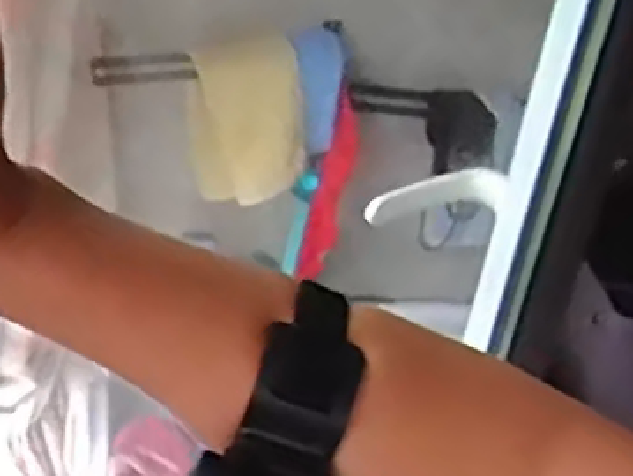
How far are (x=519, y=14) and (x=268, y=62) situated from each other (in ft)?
1.205

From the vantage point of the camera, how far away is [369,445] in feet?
1.206

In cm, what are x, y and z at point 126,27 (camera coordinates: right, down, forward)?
(-35.8, -39.6, 186.1)

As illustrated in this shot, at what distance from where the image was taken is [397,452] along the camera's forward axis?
36.7 centimetres

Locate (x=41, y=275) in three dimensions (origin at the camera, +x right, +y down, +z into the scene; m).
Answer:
(-0.094, 0.013, 0.340)

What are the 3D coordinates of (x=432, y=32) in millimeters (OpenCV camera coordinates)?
(178, -315, 1546)

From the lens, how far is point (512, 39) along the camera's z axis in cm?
146.4

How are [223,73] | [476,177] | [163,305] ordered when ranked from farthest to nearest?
1. [223,73]
2. [476,177]
3. [163,305]

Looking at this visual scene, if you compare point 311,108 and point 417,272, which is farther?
point 417,272

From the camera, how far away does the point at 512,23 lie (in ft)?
4.733

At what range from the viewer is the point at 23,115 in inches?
45.35

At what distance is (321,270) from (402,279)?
0.503 ft

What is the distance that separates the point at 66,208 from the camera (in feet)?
1.151

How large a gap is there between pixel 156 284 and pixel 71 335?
0.038 metres

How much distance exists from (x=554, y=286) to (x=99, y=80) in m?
0.934

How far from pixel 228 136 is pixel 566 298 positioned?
75.7cm

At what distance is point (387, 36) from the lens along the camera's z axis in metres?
1.608

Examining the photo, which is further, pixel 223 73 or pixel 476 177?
pixel 223 73

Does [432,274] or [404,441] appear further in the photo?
[432,274]

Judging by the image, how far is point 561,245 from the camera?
74.08 inches

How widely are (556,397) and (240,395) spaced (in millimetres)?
119

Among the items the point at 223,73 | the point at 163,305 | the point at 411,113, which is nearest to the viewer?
the point at 163,305

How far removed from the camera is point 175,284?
35.0 cm
